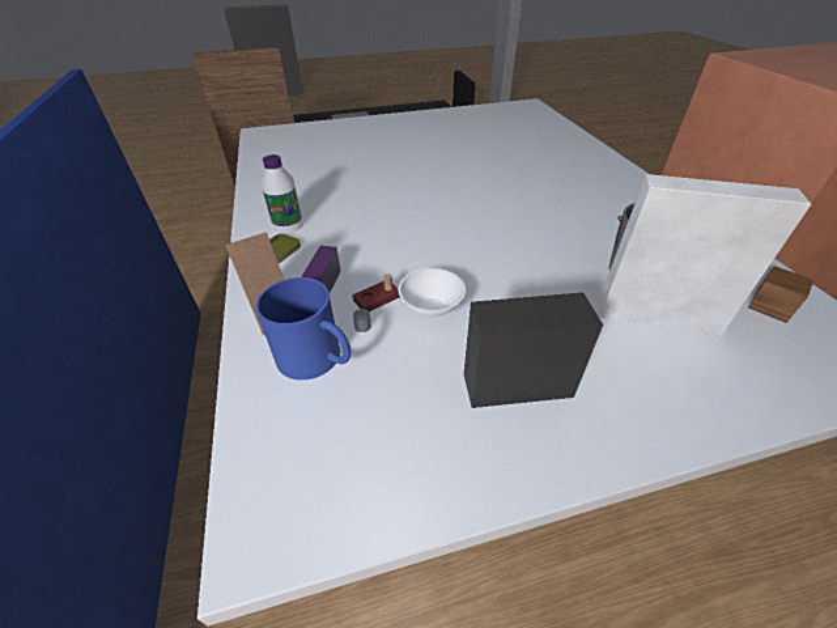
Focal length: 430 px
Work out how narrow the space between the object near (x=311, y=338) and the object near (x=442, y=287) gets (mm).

100 mm

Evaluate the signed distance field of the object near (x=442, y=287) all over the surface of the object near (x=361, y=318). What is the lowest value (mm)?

48 mm

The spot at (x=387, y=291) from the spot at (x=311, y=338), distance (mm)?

179 mm

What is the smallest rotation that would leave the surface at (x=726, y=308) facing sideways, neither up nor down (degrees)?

0°

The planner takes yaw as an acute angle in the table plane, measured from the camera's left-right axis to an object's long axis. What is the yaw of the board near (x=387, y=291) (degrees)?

36°

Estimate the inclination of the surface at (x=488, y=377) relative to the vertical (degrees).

0°

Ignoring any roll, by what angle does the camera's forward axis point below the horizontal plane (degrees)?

43°

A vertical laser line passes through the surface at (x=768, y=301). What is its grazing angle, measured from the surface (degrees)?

0°

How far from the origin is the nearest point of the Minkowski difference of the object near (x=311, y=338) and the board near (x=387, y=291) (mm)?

62 mm

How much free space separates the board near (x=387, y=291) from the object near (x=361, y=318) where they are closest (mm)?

14 mm

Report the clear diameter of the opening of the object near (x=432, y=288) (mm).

91 mm

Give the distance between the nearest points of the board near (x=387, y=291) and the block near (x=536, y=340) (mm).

173 mm

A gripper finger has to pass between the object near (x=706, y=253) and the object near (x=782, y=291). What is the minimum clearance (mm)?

65 mm

